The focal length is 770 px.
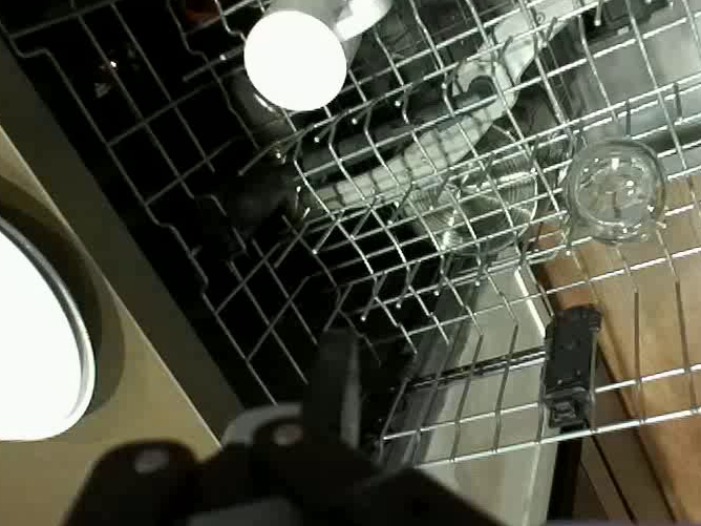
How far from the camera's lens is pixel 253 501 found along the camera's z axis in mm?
112

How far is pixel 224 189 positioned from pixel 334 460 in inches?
25.43

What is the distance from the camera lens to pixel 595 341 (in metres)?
0.71

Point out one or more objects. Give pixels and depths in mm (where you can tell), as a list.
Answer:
- clear round glass vessel [614, 188]
- white cylindrical ceramic mug [296, 62]: 620 mm

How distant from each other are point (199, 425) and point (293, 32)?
307mm

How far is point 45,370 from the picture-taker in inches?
21.85

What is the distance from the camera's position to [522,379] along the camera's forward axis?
750mm

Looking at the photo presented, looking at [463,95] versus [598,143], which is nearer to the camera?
[598,143]

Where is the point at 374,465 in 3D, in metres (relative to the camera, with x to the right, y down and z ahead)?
(0.003, 0.028, 0.107)

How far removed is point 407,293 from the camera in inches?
31.97

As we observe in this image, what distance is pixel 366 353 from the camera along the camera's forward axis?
0.87 m

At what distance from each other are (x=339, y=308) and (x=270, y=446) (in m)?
0.73

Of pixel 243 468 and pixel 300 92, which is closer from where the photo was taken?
pixel 243 468

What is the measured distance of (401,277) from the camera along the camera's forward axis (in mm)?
832

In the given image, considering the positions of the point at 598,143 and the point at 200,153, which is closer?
the point at 598,143

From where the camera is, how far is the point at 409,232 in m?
0.81

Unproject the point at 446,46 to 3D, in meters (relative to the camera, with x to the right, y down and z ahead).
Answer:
(0.089, -0.198, 0.706)

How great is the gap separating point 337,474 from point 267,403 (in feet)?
2.13
